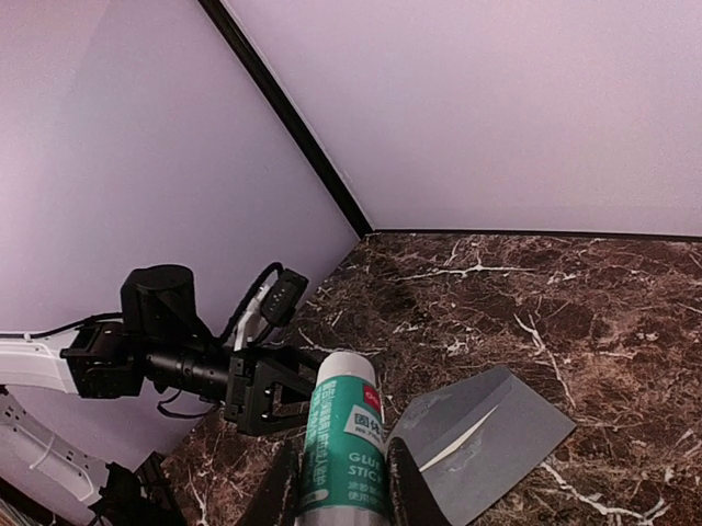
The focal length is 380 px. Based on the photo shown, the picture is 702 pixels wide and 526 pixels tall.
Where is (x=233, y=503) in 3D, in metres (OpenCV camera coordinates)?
(-0.160, 0.356, 0.464)

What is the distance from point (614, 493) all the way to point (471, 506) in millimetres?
145

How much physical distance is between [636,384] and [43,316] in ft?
2.888

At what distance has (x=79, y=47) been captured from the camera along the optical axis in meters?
0.518

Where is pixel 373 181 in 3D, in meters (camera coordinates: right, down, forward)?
(0.072, -0.182, 0.814)

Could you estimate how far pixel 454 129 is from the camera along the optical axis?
0.577 m

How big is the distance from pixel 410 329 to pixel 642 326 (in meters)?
0.340

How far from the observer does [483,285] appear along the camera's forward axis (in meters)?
0.555

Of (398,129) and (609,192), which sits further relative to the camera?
(398,129)

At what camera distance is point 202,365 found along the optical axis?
0.329m

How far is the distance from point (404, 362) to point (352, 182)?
0.478 meters

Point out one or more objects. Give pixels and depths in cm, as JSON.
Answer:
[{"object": "green-and-white glue stick", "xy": [346, 438], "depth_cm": 8.9}, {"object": "envelope", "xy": [500, 438], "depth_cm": 35.4}]

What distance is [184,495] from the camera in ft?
1.701

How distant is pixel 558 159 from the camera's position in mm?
482

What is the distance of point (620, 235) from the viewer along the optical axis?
48.0 cm

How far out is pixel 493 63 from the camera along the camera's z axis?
44.6 centimetres

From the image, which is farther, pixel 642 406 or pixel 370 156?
pixel 370 156

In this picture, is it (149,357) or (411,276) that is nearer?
(149,357)
